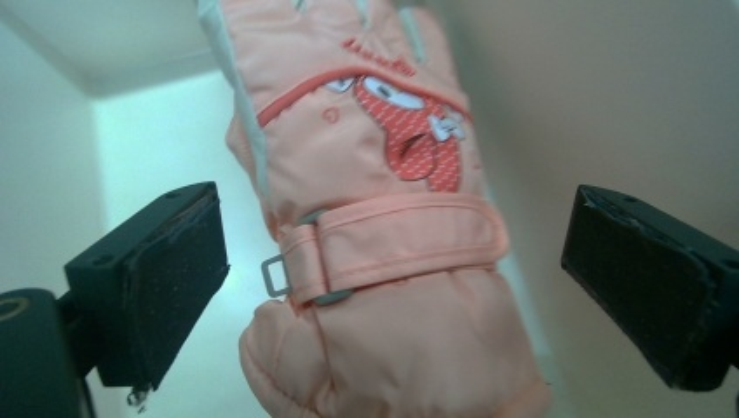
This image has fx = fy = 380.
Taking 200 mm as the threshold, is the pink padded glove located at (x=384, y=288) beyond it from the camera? no
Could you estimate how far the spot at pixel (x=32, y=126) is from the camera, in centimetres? 17.7 cm.
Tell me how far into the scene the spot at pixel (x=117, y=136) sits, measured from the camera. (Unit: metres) Around 0.213 m.
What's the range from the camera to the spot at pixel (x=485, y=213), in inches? Around 4.9 in.
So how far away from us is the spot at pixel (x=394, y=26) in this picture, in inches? 5.8 in.
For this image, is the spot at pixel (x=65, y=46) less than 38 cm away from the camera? yes
